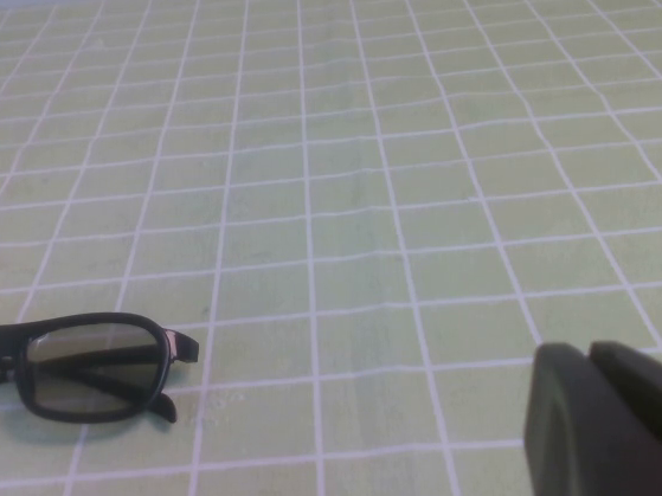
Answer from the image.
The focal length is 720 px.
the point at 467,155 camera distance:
18 in
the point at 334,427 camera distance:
11 in
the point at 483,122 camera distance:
19 in
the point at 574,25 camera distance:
23 in
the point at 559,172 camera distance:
17 in
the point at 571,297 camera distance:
13 in
